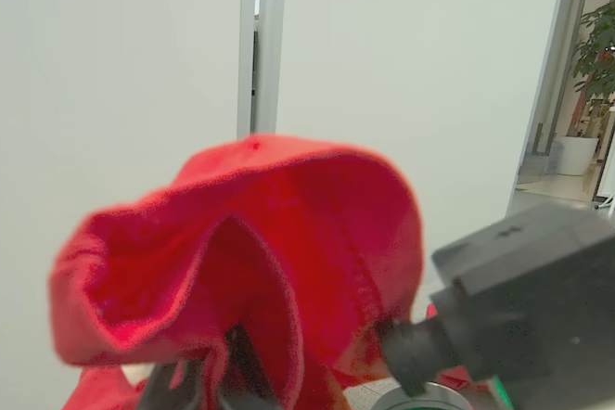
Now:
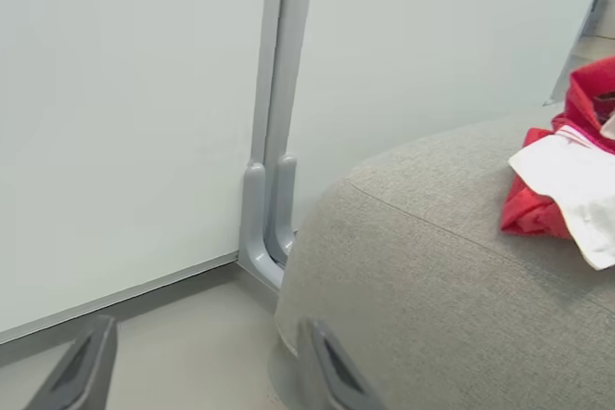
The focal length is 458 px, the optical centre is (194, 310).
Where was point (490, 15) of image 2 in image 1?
[423, 196]
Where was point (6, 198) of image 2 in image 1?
[30, 363]
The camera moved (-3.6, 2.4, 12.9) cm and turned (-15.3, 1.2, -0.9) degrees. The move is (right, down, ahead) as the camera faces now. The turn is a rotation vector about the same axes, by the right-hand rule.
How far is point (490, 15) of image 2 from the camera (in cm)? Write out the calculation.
In image 1: (423, 196)
Lens distortion: too large to triangulate
Estimated depth ≈ 80.4 cm
